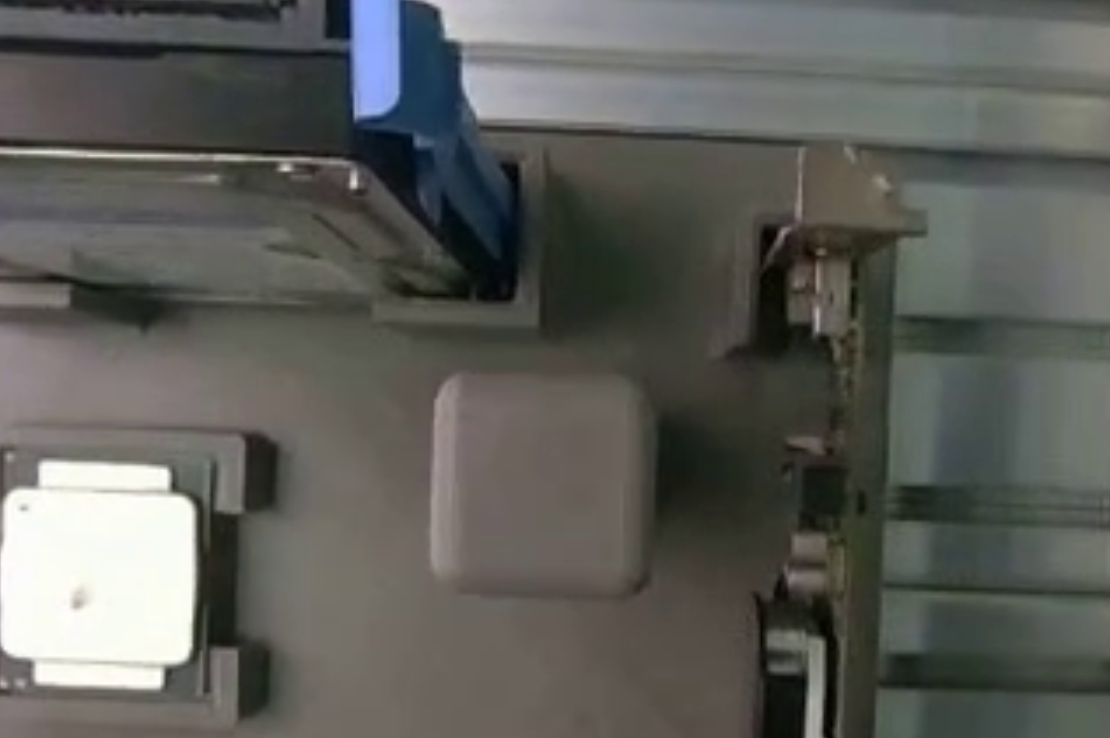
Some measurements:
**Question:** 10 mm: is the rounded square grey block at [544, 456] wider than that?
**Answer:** yes

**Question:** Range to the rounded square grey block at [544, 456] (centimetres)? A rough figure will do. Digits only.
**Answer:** 18

